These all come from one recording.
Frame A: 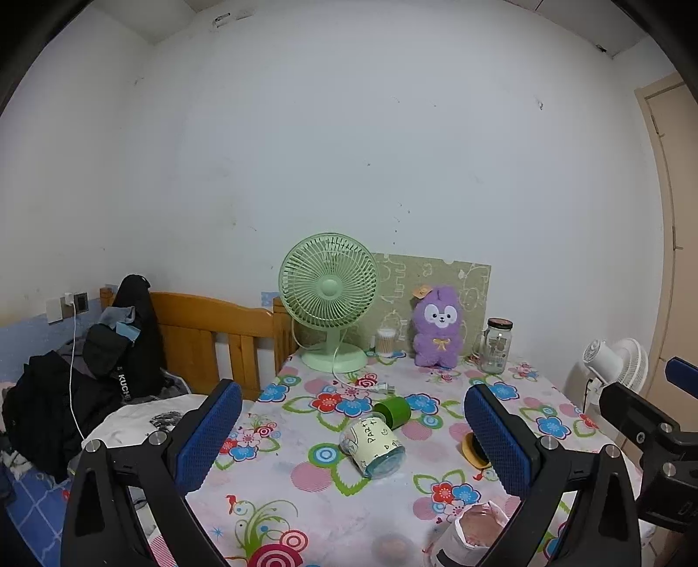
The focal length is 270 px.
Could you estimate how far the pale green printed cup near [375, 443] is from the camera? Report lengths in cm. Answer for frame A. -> 30.8 cm
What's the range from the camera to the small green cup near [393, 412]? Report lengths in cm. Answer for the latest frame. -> 40.7 cm
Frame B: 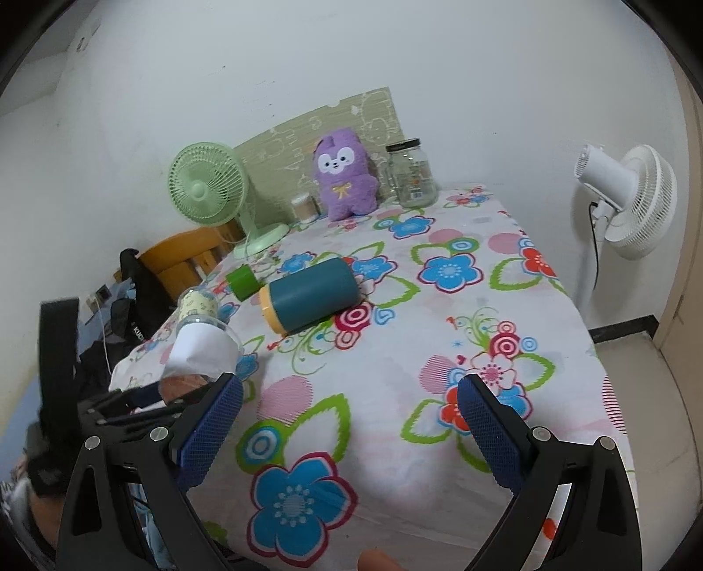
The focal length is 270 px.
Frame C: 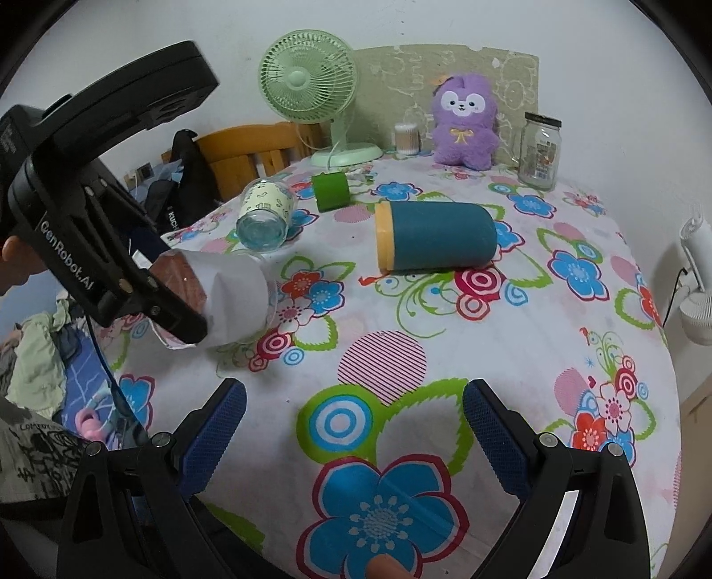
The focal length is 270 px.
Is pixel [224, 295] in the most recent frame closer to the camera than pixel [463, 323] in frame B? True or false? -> True
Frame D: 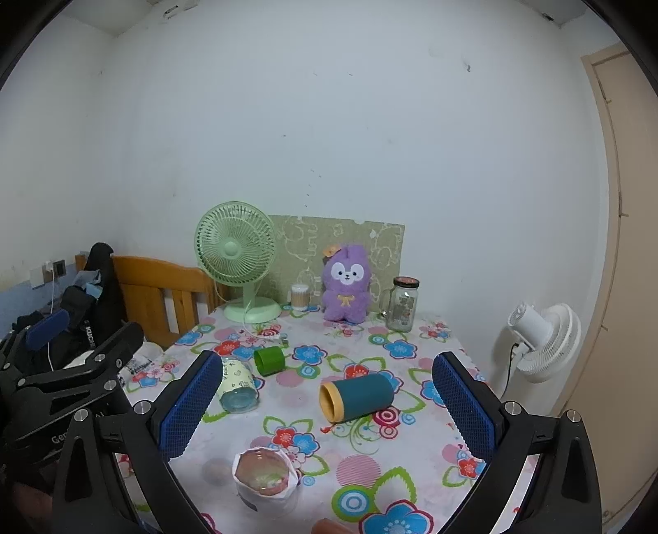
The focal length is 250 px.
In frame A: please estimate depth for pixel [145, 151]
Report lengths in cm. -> 71.7 cm
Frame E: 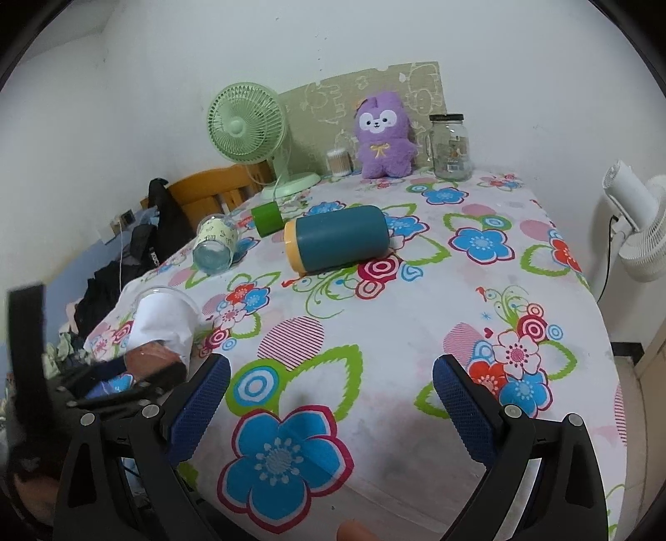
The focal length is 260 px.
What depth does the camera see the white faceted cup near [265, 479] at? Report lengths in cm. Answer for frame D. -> 18.5 cm
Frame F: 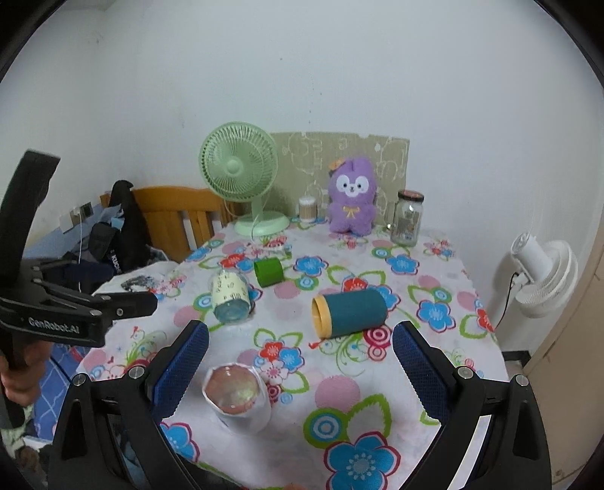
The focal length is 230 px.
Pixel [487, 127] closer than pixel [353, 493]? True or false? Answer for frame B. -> False
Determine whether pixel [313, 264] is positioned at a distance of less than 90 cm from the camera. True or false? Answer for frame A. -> True
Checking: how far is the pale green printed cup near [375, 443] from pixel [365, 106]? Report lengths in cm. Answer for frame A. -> 85.5 cm
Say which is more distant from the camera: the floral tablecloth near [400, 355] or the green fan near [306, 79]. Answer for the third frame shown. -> The green fan
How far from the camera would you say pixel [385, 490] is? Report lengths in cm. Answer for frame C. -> 12.2 cm
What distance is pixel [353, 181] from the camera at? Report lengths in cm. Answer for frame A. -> 71.2 cm
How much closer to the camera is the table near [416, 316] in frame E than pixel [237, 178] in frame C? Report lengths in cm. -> 69.4 cm
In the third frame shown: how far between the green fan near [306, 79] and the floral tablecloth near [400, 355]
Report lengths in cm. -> 51.2 cm
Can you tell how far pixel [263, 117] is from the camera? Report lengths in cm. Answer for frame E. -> 46.9 cm
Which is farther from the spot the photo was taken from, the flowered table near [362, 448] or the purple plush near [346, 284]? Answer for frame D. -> The purple plush
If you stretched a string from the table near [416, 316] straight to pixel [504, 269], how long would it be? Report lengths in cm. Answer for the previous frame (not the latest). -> 11.4 cm
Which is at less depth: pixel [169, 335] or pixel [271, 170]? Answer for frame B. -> Pixel [169, 335]
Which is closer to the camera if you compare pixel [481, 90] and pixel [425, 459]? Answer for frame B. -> Pixel [425, 459]
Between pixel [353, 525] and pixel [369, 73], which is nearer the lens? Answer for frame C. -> Pixel [353, 525]
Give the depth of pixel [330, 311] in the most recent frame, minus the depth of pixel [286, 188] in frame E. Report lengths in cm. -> -30.2 cm
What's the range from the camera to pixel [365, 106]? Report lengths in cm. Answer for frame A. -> 65.7 cm
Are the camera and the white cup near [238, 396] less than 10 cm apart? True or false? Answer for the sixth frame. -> False
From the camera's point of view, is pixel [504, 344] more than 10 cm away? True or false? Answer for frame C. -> True
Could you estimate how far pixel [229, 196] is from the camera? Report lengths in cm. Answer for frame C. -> 98.0 cm
